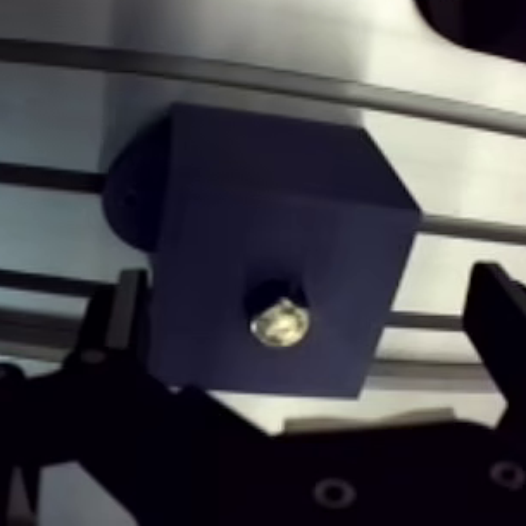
For a 2 in opening, is the dark blue block narrow enough? Return a boolean.

false

Estimate the camera's range to the dark blue block. (in inches)

7.2 in, roughly.

